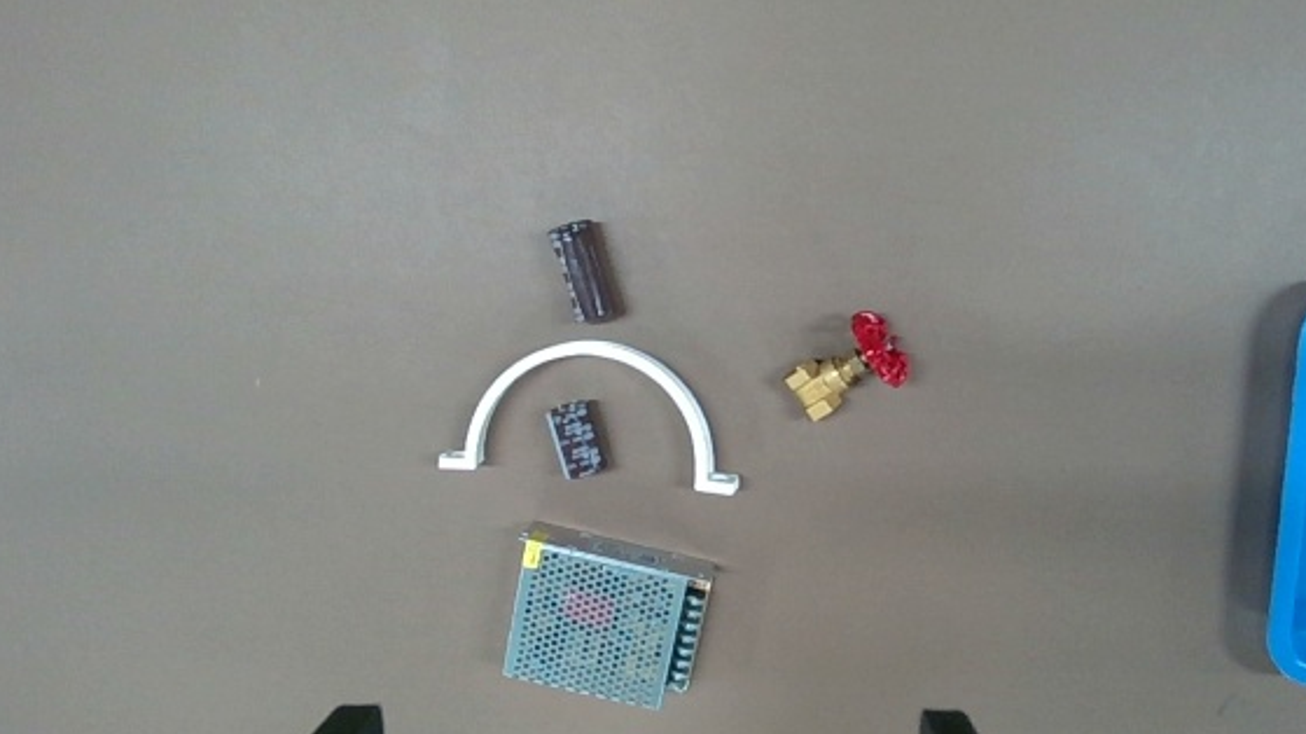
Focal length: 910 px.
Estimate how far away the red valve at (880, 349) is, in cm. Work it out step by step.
True span ≈ 5.2 cm
Opposite edges: (858, 312), (901, 384)
Apparent span = √((901 − 858)² + (384 − 312)²) = 84 px
Depth = focal length × true span ÷ apparent span = 910 × 5.2 ÷ 84 = 56.3 cm
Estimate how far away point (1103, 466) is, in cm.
59.8
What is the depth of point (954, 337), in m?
0.59
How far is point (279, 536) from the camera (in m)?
0.65
